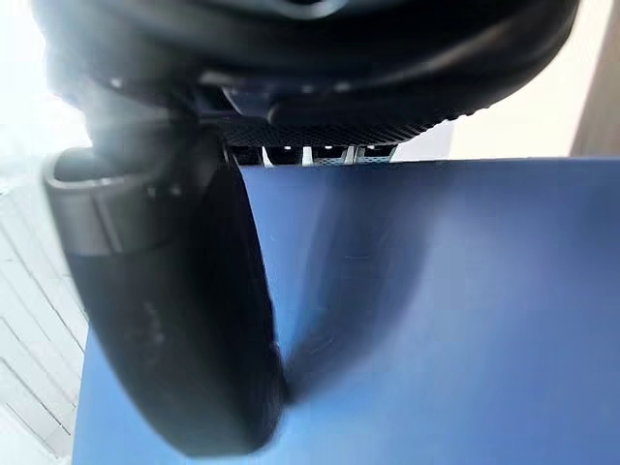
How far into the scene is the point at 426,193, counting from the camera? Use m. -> The distance between the camera and the point at 426,193 comes out to 0.084 metres.
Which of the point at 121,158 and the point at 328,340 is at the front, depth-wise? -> Depth-wise, of the point at 121,158 and the point at 328,340, the nearer is the point at 121,158.
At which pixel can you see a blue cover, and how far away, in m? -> 455,311, 0.080 metres
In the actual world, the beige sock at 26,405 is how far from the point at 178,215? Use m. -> I can't answer that: there isn't a beige sock in the photo.
